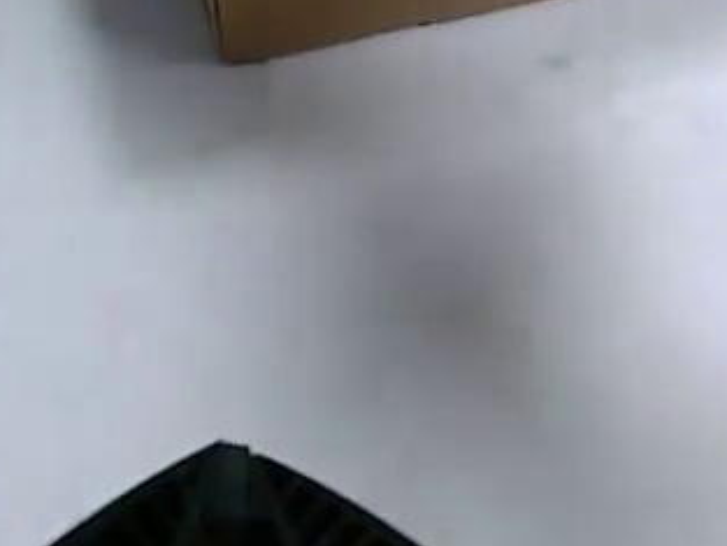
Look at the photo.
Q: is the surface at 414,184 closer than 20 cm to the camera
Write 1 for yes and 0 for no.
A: 0
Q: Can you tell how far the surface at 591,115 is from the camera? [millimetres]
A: 309 mm.
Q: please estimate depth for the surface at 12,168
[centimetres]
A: Estimated at 28.8 cm.
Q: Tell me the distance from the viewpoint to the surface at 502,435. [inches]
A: Approximately 10.0 in.
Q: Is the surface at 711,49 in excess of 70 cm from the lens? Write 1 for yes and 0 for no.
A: 0
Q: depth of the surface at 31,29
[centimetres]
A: Looks like 31.5 cm.
